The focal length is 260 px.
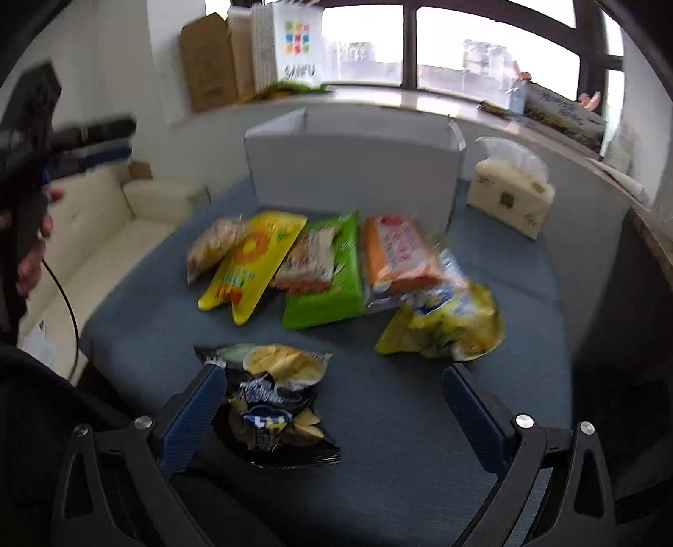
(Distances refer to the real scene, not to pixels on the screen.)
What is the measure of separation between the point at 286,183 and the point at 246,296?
0.184m

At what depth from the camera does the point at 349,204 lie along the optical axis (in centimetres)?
33.2

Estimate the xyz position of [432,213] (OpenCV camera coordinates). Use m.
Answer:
(0.117, -0.074, 0.301)

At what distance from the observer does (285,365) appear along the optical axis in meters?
0.156

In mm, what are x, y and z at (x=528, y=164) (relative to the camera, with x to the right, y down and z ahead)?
(284, -167, 284)

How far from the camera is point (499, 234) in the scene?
1.056 ft

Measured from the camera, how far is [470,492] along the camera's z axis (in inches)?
4.54

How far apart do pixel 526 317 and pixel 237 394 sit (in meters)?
0.274

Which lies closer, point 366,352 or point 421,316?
point 421,316

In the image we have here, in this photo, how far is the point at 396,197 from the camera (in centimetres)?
30.3

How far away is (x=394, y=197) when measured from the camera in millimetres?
304

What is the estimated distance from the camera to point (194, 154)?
73.1 centimetres

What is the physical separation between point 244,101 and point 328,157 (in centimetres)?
59.3

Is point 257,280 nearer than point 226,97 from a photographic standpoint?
Yes

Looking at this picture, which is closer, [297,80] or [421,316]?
[421,316]

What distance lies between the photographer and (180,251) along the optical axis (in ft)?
1.047

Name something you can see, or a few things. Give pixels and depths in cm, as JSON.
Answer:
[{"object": "yellow chip bag", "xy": [446, 324], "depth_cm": 16.4}, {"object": "tissue pack", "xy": [509, 197], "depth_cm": 31.2}, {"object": "black chip bag", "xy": [272, 406], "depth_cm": 13.5}]

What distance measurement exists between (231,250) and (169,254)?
13.7 centimetres
